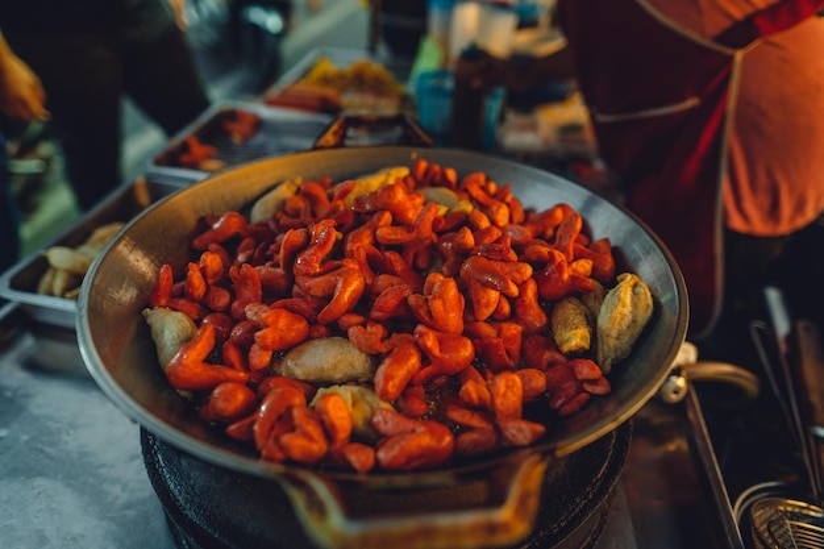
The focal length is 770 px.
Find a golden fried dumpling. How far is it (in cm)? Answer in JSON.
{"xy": [621, 319], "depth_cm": 60.0}
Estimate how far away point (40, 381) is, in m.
0.76
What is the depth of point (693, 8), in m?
0.83
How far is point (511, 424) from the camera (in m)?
0.54
